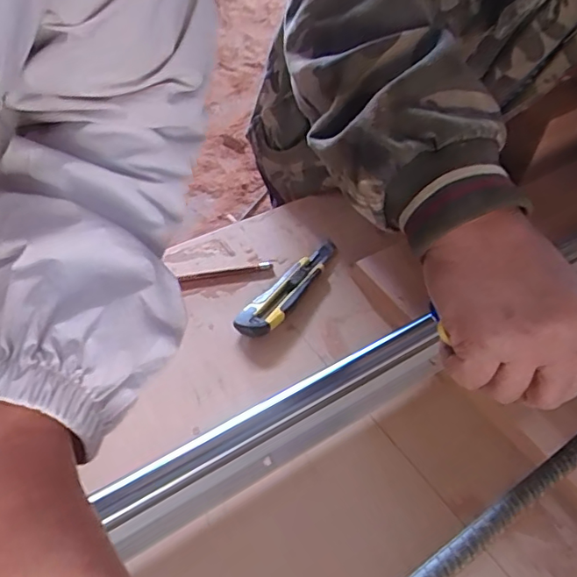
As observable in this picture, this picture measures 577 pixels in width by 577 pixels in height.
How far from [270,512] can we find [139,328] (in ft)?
0.901

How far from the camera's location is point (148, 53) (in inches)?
10.95

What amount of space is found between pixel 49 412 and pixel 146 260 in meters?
0.084

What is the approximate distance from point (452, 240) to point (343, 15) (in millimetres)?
183

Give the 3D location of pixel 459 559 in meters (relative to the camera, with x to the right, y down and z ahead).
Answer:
(0.088, 0.139, 0.277)

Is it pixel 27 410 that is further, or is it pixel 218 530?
pixel 218 530

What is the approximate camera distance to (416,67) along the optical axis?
0.335 metres

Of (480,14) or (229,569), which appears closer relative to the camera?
(229,569)

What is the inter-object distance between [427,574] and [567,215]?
1.712 ft

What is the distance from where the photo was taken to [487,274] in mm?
310

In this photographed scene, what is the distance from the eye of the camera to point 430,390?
1.792 ft

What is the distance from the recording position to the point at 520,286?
30.7 centimetres

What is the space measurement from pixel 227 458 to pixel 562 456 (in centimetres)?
29.4

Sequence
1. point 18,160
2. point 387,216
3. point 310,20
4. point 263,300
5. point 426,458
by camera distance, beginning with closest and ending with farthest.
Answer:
point 18,160 → point 387,216 → point 310,20 → point 426,458 → point 263,300

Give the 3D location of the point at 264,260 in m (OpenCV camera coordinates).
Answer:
(-0.029, -0.033, 0.640)

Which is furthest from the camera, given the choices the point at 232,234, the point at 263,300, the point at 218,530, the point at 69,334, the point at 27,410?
the point at 232,234

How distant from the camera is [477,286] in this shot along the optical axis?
12.15 inches

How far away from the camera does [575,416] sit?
20.11 inches

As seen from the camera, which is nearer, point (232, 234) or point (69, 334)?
point (69, 334)

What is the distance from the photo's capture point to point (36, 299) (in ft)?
0.787

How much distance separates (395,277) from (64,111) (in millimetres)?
396

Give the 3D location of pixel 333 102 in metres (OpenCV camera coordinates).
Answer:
(0.031, -0.129, 0.375)

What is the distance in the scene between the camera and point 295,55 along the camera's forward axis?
41.6cm
